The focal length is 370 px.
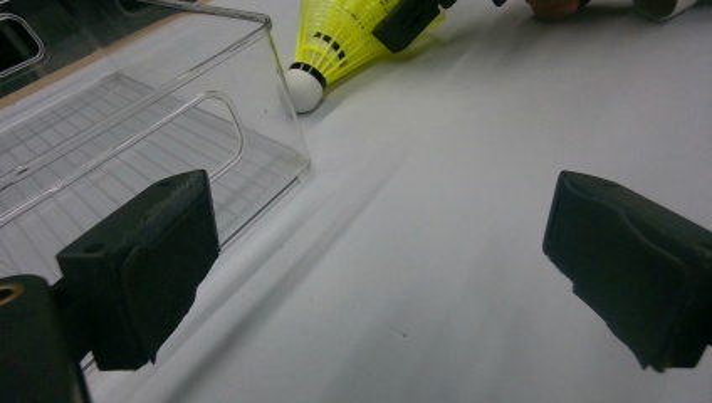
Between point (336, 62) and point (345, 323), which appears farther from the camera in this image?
point (336, 62)

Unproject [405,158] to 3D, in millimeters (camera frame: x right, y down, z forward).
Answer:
(26, -23, 193)

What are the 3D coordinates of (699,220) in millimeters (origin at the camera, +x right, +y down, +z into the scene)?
(134, 7, 141)

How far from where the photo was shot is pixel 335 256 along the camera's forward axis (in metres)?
0.16

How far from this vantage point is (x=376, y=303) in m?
0.14

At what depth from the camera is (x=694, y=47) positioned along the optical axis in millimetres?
222

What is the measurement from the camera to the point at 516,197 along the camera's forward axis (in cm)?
16.4

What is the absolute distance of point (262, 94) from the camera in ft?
0.51

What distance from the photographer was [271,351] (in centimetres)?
13.4

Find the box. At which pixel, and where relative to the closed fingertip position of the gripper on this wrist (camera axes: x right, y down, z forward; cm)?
(168, 143), offset (-13.2, -4.0, 12.5)

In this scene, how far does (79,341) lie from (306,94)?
0.19 meters

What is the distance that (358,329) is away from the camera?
5.27 inches

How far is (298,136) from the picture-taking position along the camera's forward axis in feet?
0.61

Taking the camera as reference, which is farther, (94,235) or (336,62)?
(336,62)

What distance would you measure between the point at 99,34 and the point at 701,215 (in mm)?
397

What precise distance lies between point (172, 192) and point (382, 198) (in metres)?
0.11

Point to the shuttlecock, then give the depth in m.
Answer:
(336, 42), 0.237 m

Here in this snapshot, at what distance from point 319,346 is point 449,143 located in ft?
0.40

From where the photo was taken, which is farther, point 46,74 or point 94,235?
point 46,74
